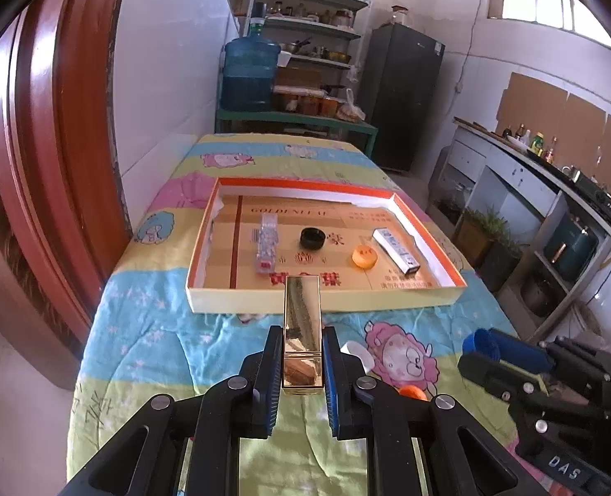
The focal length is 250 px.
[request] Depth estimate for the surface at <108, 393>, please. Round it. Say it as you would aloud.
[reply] five inches
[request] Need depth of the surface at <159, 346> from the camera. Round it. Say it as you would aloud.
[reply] seven inches
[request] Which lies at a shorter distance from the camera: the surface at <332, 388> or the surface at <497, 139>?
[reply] the surface at <332, 388>
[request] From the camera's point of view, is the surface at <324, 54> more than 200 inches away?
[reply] no
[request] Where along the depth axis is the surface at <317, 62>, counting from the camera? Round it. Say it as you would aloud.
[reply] seventy-three inches
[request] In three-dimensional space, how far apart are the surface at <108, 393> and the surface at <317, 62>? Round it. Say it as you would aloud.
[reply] ninety-eight inches
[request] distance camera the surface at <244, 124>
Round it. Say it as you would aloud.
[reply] seventy inches
